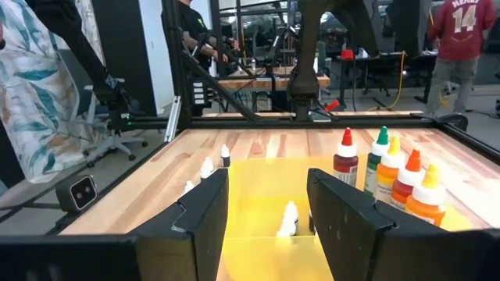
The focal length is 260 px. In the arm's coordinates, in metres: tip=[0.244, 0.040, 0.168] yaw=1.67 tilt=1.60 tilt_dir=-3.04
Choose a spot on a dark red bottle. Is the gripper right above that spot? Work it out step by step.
Dark red bottle: pixel (346, 159)
Spot straight below the gripper: below the picture
Gap right in the picture ≈ 0.121 m
Gap up in the picture ≈ 0.239 m
Picture right, in the arm's axes = (cos(yaw), sin(yaw)) = (cos(1.67), sin(1.67)) = (-0.099, 0.995)
Picture up, in the arm's axes = (-sin(yaw), cos(yaw)) = (-0.995, -0.099)
Move = gap right · picture right + gap up · picture up = 0.121 · (-0.099, 0.995) + 0.239 · (-0.995, -0.099) = (-0.250, 0.097) m
Target = tip + move = (0.244, 0.040) + (-0.250, 0.097) = (-0.006, 0.137) m
Distance to move = √((-0.250)² + 0.097²) = 0.268 m
Lined up (within 0.02 m)? 0.268 ≥ 0.02, so no
